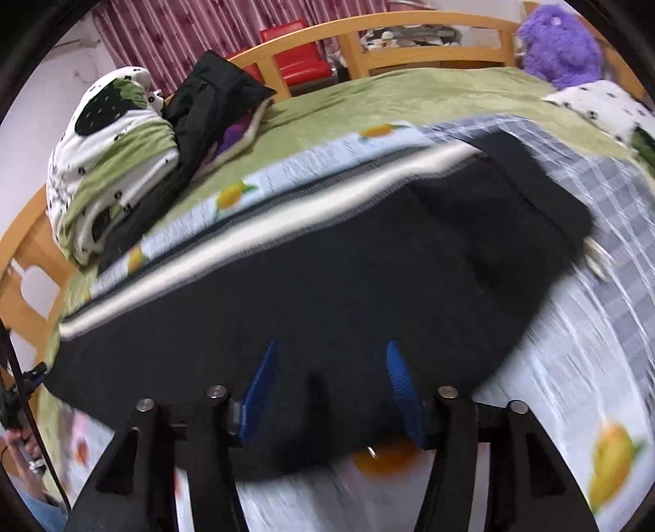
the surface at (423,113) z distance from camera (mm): 380
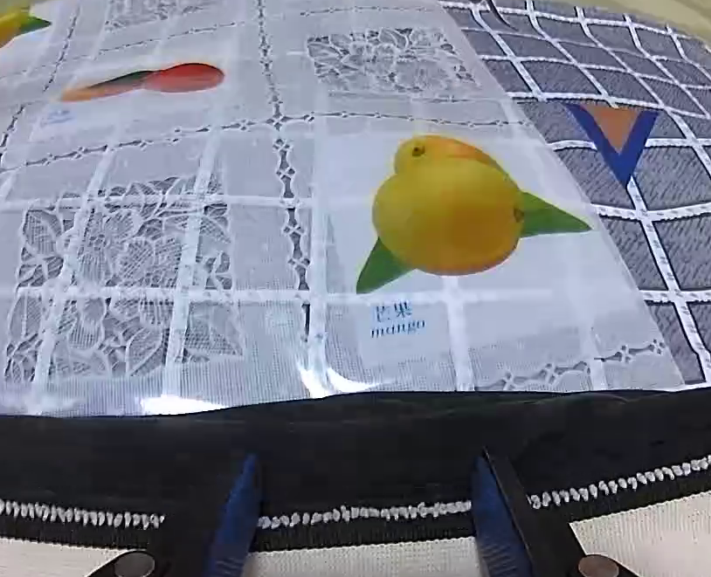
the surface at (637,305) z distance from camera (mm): 164
